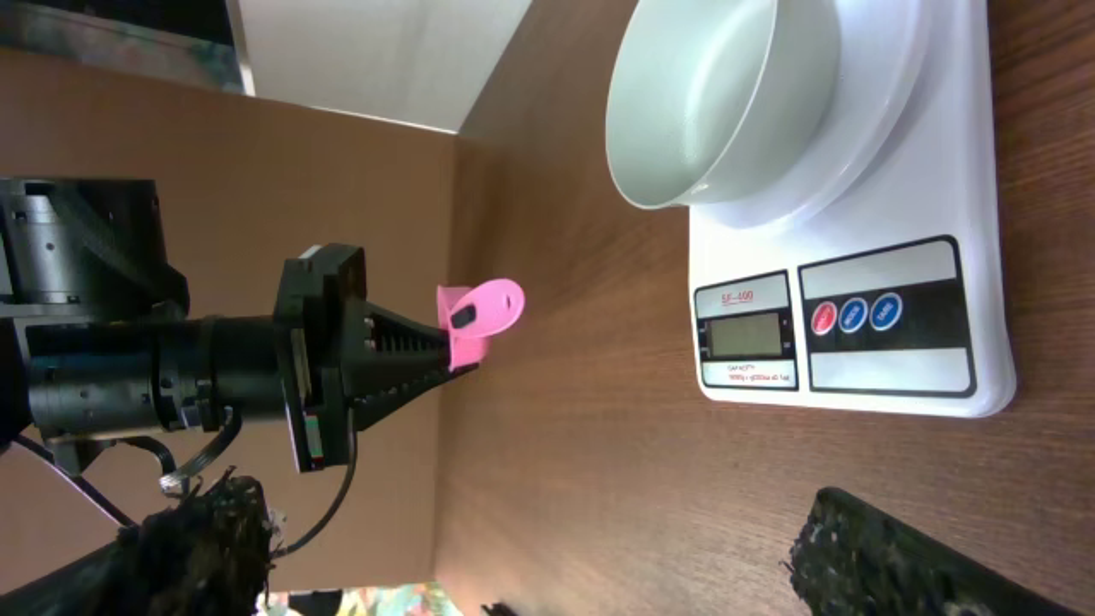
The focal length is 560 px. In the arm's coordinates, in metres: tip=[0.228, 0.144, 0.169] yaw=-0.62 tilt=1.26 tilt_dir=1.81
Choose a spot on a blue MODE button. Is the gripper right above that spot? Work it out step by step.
Blue MODE button: pixel (887, 307)
Spot straight below the gripper: right of the picture
Gap right in the picture ≈ -0.044 m
Gap up in the picture ≈ 0.062 m
Picture right, in the arm's axes = (cos(yaw), sin(yaw)) = (cos(-0.62), sin(-0.62)) = (0.814, -0.581)
Picture up, in the arm's axes = (-sin(yaw), cos(yaw)) = (0.581, 0.814)
Move = gap right × picture right + gap up × picture up = -0.044 × (0.814, -0.581) + 0.062 × (0.581, 0.814) = (0.000, 0.076) m
Goal = tip + move = (0.228, 0.144) + (0.000, 0.076) = (0.228, 0.220) m
Distance to move = √(0.000² + 0.076²) = 0.076 m
Lined up (within 0.02 m)? 0.076 ≥ 0.02, so no
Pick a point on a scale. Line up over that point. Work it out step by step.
Scale: pixel (846, 284)
Spot straight below the gripper: right of the picture
Gap right in the picture ≈ -0.059 m
Gap up in the picture ≈ 0.074 m
Picture right, in the arm's axes = (cos(yaw), sin(yaw)) = (cos(-0.62), sin(-0.62)) = (0.814, -0.581)
Picture up, in the arm's axes = (-sin(yaw), cos(yaw)) = (0.581, 0.814)
Move = gap right × picture right + gap up × picture up = -0.059 × (0.814, -0.581) + 0.074 × (0.581, 0.814) = (-0.005, 0.095) m
Goal = tip + move = (0.228, 0.144) + (-0.005, 0.095) = (0.223, 0.239) m
Distance to move = √((-0.005)² + 0.095²) = 0.095 m
Lined up before moving (within 0.02 m)? 0.095 ≥ 0.02, so no
